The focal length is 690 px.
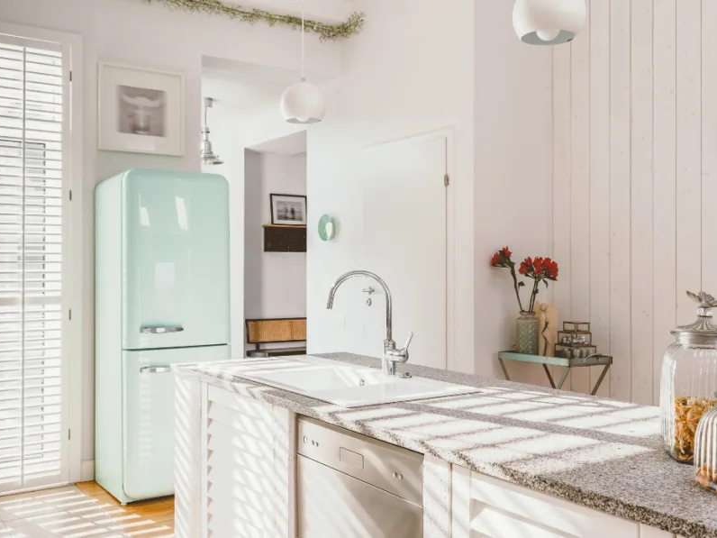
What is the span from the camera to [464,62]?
160 inches

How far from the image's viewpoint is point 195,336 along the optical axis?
372 centimetres

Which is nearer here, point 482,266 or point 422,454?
point 422,454

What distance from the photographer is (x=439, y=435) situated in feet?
5.06

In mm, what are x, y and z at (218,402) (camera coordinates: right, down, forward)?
(-497, 473, 2461)

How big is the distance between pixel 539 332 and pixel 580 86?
4.86ft

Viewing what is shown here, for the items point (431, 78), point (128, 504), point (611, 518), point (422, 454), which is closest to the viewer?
point (611, 518)

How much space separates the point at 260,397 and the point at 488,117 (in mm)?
2570

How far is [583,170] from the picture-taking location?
4116 mm

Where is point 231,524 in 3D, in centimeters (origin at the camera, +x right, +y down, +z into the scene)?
(-44, 87, 238)

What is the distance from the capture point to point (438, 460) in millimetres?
1465

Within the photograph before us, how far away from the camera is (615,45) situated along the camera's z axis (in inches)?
155

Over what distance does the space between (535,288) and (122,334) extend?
2.26 m

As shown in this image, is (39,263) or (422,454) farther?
(39,263)

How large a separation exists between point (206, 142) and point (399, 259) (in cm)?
298

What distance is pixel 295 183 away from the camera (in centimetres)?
755

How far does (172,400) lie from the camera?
368 centimetres

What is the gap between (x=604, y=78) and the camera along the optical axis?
3.99 m

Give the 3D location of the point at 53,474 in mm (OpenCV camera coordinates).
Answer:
(-1690, 1138, 3848)

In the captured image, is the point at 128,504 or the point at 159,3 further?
the point at 159,3

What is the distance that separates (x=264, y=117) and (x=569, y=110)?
10.7 feet

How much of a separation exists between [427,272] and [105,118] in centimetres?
213

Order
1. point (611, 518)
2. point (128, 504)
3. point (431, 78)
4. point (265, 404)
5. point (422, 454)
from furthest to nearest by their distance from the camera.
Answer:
point (431, 78) → point (128, 504) → point (265, 404) → point (422, 454) → point (611, 518)
